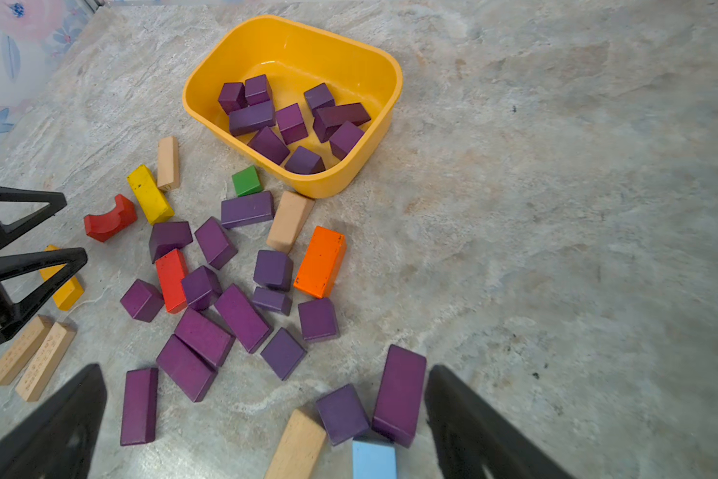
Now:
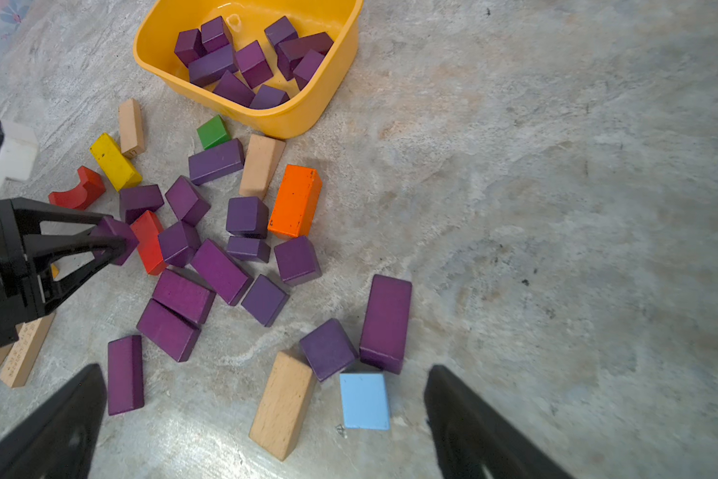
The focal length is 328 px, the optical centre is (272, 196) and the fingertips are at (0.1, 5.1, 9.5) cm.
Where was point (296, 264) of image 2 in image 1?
[319, 326]
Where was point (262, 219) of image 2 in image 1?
[288, 273]
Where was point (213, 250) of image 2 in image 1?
[237, 295]
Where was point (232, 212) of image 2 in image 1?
[261, 264]
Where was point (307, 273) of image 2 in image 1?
[328, 335]
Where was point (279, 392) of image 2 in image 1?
[292, 450]
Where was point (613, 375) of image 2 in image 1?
out of view
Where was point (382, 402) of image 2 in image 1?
[391, 475]
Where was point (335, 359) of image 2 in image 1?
[350, 426]
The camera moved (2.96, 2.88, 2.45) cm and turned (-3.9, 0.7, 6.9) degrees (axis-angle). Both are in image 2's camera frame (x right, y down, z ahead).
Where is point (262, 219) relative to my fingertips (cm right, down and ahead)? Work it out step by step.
In image 1: (288, 273)
Lens distortion: small
With the camera's turn undone = (288, 273) rotated by (3.9, -0.7, -6.9) degrees = (291, 248)
Parallax in x = 291 - 262 = 29 px
Pixels from centre = 291 - 272 = 19 px
Depth = (focal length × move right - pixels from centre × move ahead) / parallax = (328 × 2.96 - 19 × 2.45) / 29 = (970.88 - 46.55) / 29 = 924.33 / 29 = 31.9 cm
Right of the camera ≈ -0.9 cm
Down from the camera ≈ 2.1 cm
From the fingertips = (right, down, depth) - fingertips = (-0.9, 2.1, 31.9) - (0.1, 5.1, 9.5) = (-1.0, -3.0, 22.4) cm
Would the fingertips close on that exact spot? no
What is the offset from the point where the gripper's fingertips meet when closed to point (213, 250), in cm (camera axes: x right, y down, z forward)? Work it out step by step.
In image 1: (237, 295)
Lens distortion: small
With the camera's turn undone = (237, 295) rotated by (3.9, -0.7, -6.9) degrees = (244, 275)
Parallax in x = 244 - 213 = 31 px
Pixels from centre = 244 - 272 = -28 px
Depth = (focal length × move right - pixels from centre × move ahead) / parallax = (328 × 2.96 - (-28) × 2.45) / 31 = (970.88 - (-68.6)) / 31 = 1039.48 / 31 = 33.5 cm
Right of the camera ≈ -6.0 cm
Down from the camera ≈ 5.2 cm
From the fingertips = (right, down, depth) - fingertips = (-6.0, 5.2, 33.5) - (0.1, 5.1, 9.5) = (-6.1, 0.1, 24.0) cm
Would the fingertips close on that exact spot? no
